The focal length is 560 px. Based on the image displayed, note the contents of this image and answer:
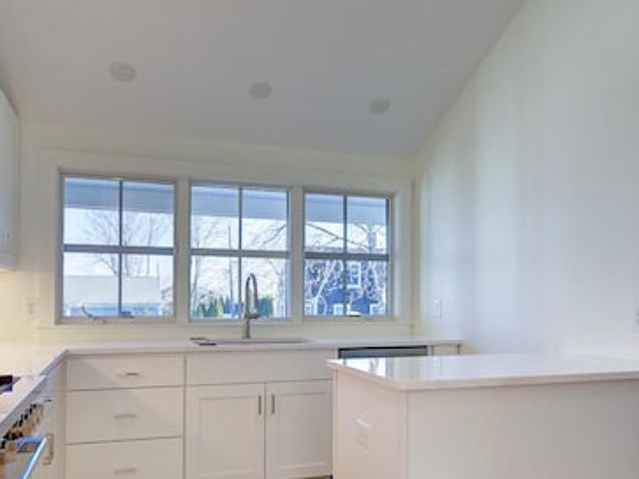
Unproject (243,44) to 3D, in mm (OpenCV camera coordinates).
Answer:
(-422, -1073, 3198)

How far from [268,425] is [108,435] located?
86 centimetres

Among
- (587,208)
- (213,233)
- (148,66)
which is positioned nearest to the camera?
(587,208)

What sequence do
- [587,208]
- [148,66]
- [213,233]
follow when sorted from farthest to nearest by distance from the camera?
[213,233], [148,66], [587,208]

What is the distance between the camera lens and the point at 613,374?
1989mm

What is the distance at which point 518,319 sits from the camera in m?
3.08

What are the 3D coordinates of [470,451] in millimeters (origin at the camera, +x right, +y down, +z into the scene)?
(499, 701, 1808)

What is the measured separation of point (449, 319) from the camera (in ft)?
12.2

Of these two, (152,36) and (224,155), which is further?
(224,155)

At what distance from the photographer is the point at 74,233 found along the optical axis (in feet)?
11.3

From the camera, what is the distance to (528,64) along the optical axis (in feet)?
10.2

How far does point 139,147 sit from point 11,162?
0.77 metres

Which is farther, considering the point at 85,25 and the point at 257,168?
the point at 257,168

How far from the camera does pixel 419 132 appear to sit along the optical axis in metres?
4.03

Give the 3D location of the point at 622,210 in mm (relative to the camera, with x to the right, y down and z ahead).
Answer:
(1317, -120, 2474)

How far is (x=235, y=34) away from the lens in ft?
10.3

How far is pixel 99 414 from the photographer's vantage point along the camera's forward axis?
9.26 ft

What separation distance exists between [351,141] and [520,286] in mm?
1584

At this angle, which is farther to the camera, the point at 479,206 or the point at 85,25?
the point at 479,206

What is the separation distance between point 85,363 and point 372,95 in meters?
2.34

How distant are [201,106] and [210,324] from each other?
138 centimetres

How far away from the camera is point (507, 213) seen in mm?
3222

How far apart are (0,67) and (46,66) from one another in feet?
0.75
